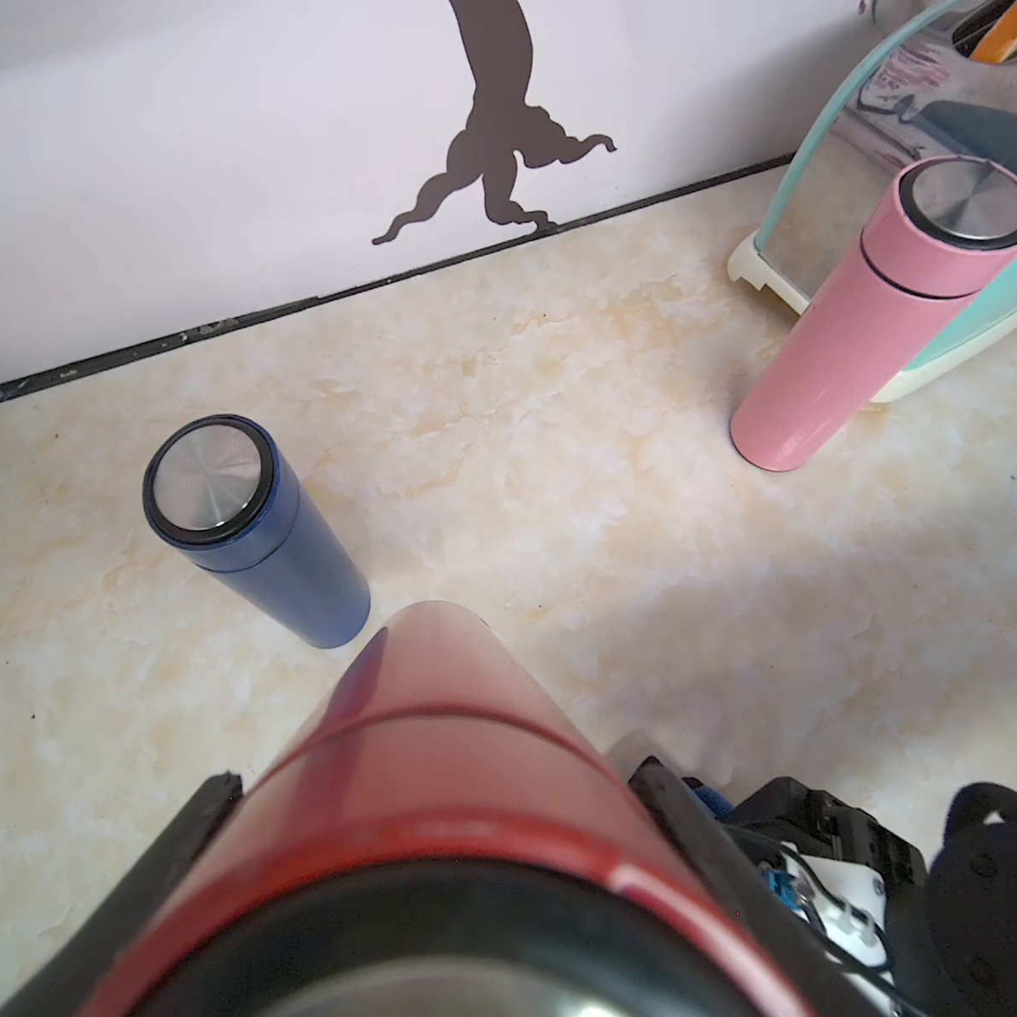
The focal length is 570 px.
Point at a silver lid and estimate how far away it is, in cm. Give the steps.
Position in the image: (205, 481)
Edges: (166, 518), (248, 435)
Apparent size = sqrt((248 - 166)^2 + (518 - 435)^2) = 117 px
Actual size: about 4.9 cm
Depth = focal length * actual size / apparent size = 570 * 4.9 / 117 = 23.9 cm
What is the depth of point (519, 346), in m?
0.524
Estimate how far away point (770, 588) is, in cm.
42.0
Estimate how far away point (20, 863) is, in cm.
39.8
